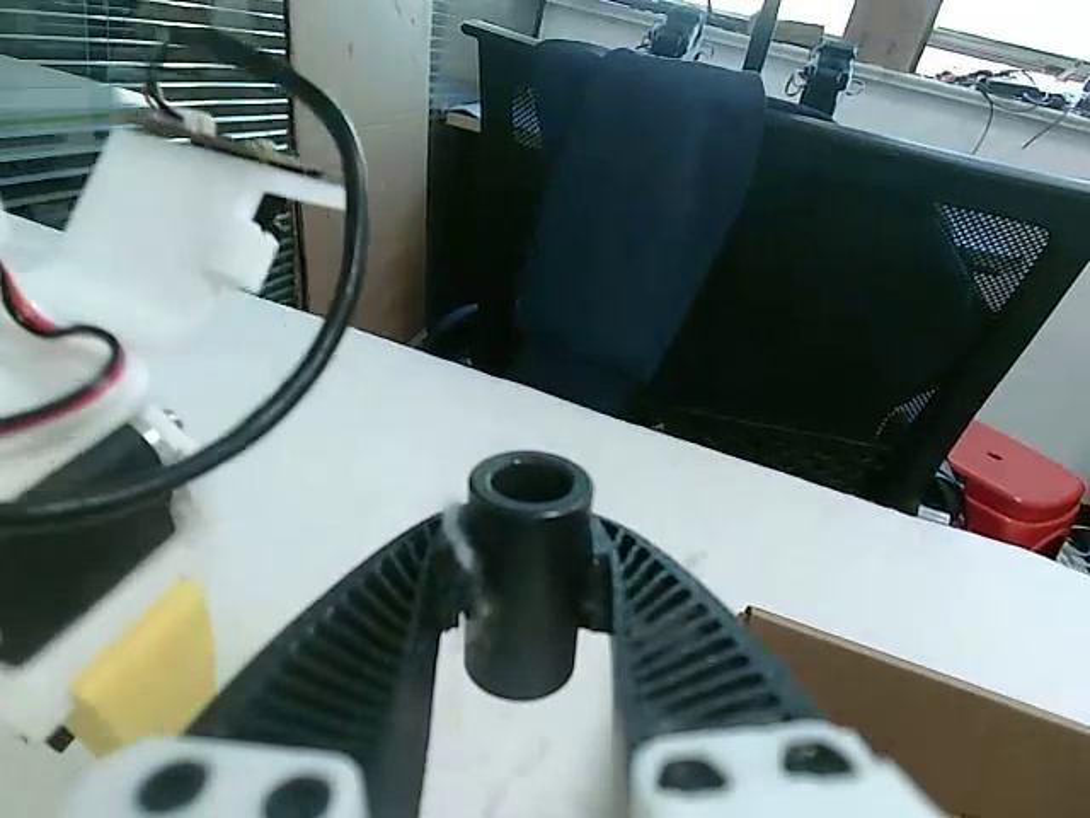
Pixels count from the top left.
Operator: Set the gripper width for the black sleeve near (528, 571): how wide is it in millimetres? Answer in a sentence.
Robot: The true width of the black sleeve near (528, 571) is 21mm.
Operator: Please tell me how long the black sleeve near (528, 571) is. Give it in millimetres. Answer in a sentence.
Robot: Taking its longest dimension, the black sleeve near (528, 571) measures about 41mm.
